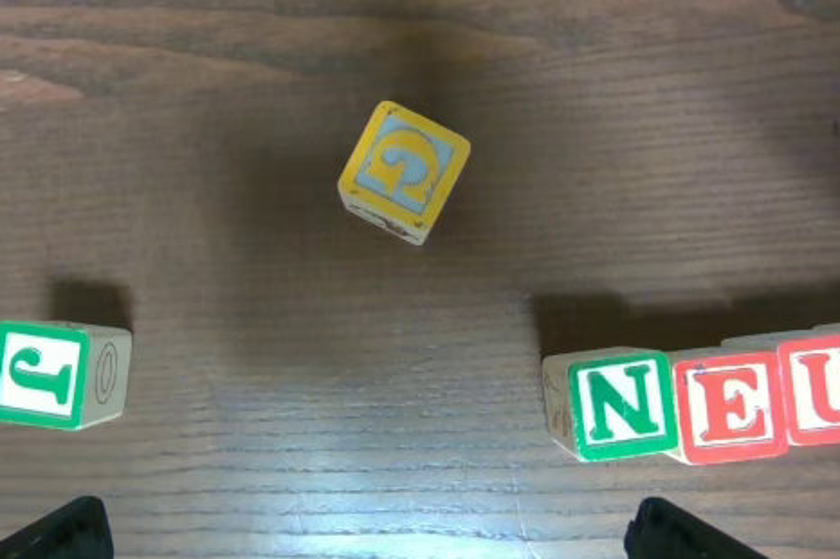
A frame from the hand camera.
In a horizontally flipped print of this photo, which half, left or right, should you tell a friend to check for the pale-sided cube at (58, 368)? right
If some code reports x(the pale-sided cube at (58, 368)) < x(the yellow-faced cube at (406, 163)) for this photo, which way across the image, right or left, does its x-axis run? right
